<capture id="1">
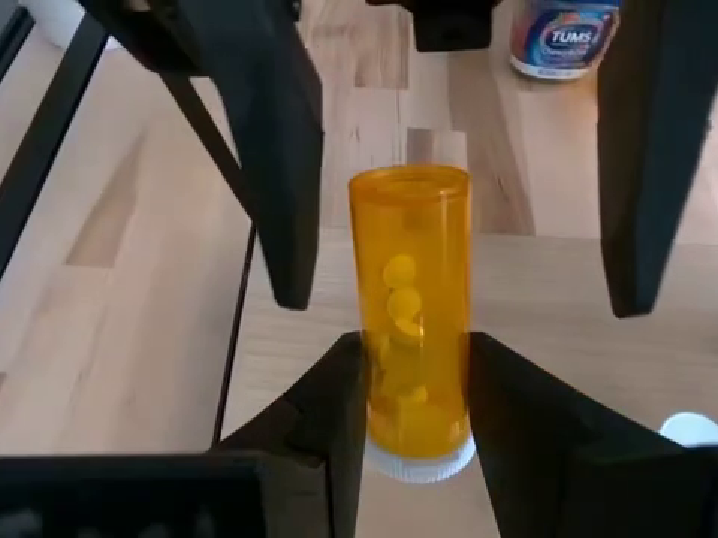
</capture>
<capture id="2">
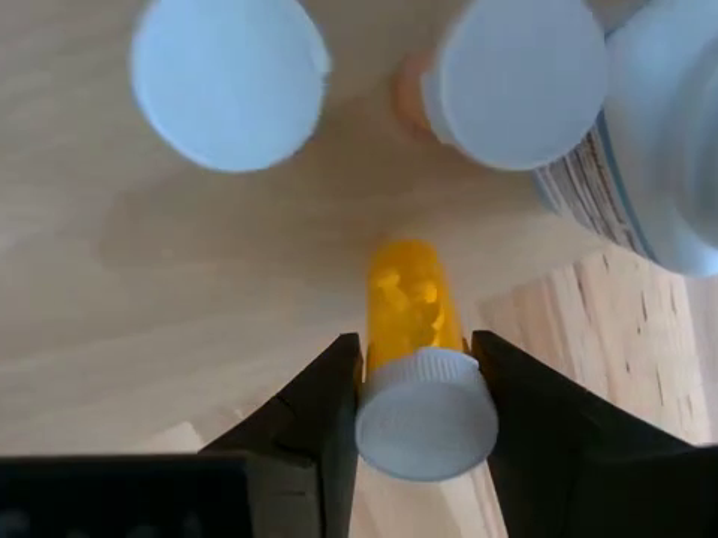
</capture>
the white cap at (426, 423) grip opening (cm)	2.3
